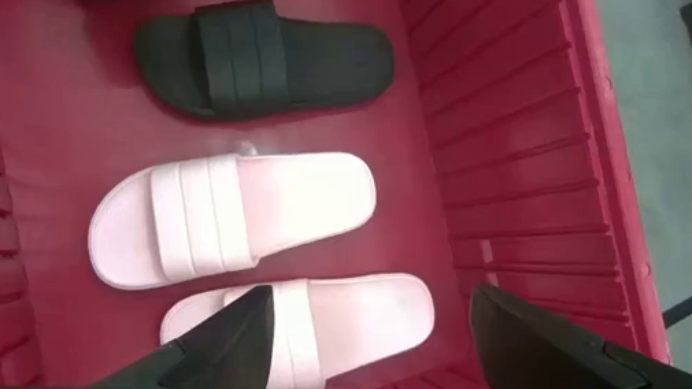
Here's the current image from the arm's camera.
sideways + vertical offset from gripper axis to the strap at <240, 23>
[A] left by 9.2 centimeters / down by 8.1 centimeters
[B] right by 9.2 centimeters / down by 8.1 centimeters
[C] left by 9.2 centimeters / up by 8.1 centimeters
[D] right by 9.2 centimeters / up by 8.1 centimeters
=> [C] left by 9.2 centimeters / up by 8.1 centimeters
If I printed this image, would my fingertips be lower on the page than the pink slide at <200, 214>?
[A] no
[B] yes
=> [B] yes
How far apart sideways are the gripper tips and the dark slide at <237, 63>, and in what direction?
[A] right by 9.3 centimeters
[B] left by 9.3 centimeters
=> [B] left by 9.3 centimeters
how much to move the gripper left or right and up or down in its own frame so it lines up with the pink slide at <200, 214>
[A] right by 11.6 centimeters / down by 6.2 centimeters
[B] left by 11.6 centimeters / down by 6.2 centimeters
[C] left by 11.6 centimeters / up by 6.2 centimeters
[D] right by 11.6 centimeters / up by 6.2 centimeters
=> [B] left by 11.6 centimeters / down by 6.2 centimeters
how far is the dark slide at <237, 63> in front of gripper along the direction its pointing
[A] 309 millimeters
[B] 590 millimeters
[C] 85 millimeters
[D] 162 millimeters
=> [A] 309 millimeters
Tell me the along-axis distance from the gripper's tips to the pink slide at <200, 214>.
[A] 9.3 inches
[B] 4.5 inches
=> [A] 9.3 inches
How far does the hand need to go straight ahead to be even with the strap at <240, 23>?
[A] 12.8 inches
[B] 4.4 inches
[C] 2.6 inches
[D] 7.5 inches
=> [A] 12.8 inches
